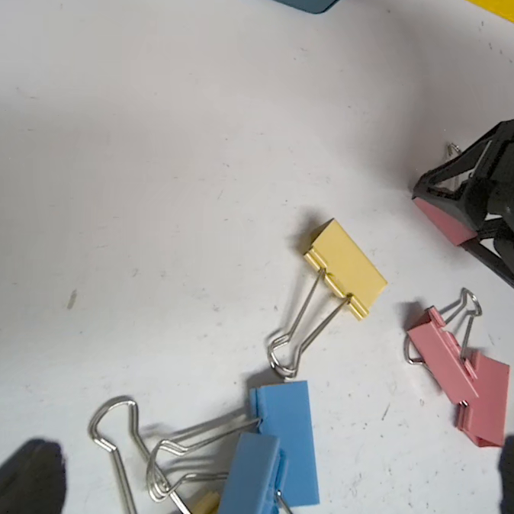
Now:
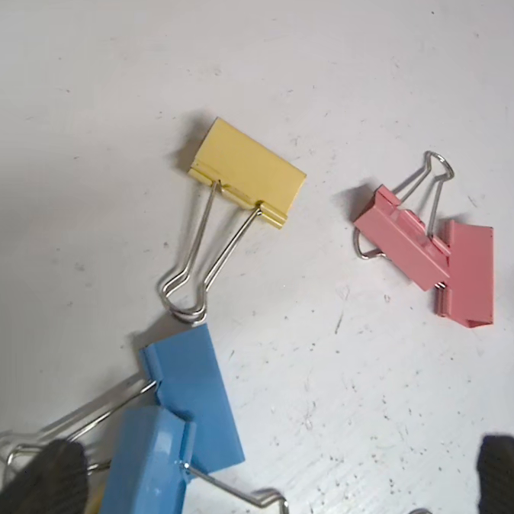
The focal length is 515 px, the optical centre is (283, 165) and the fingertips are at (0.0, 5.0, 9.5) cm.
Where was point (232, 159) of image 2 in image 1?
[338, 253]
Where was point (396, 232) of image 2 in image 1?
[443, 348]
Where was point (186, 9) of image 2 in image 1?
[314, 125]
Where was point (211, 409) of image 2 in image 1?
[299, 452]
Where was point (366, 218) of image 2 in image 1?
[420, 330]
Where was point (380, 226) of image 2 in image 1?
[430, 339]
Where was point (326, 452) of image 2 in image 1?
out of view
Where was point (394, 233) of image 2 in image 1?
[441, 348]
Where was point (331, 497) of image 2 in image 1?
out of view
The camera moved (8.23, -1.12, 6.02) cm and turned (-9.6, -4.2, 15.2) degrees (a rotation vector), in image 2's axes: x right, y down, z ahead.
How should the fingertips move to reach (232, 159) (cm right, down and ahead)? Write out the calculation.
Match in image 1: (338, 253)
Lens distortion: small
Without the rotation = (338, 253) rotated by (9.6, 4.2, -15.2) degrees = (385, 145)
Disparity in x = 385 − 232 = 153 px
Pixels from centre = 385 − 283 = 102 px
Depth = (focal length × move right − pixels from centre × move ahead) ÷ disparity = (515 × 8.23 − 102 × 6.02) ÷ 153 = (4238.45 − 614.04) ÷ 153 = 3624.41 ÷ 153 = 23.7 cm
Right of the camera = (x − centre x) × depth ÷ focal length = (232 − 283) × 23.7 ÷ 515 = -2.3 cm
Down from the camera = (y − centre y) × depth ÷ focal length = (159 − 165) × 23.7 ÷ 515 = -0.3 cm
Offset = (right, down, depth) − fingertips = (-2.3, -0.3, 23.7) − (0.0, 5.0, 9.5) = (-2.3, -5.3, 14.2) cm
Would closing now pinch that exact spot? no
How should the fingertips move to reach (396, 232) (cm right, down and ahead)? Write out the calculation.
Match in image 1: (443, 348)
Lens distortion: small
Without the rotation = (443, 348) rotated by (9.6, 4.2, -15.2) degrees = (509, 208)
Disparity in x = 509 − 396 = 113 px
Pixels from centre = 509 − 283 = 226 px
Depth = (focal length × move right − pixels from centre × move ahead) ÷ disparity = (515 × 8.23 − 226 × 6.02) ÷ 113 = (4238.45 − 1360.52) ÷ 113 = 2877.93 ÷ 113 = 25.5 cm
Right of the camera ≈ 5.6 cm
Down from the camera ≈ 3.1 cm
Offset = (right, down, depth) − fingertips = (5.6, 3.1, 25.5) − (0.0, 5.0, 9.5) = (5.6, -1.9, 16.0) cm
Would closing now pinch that exact spot? no
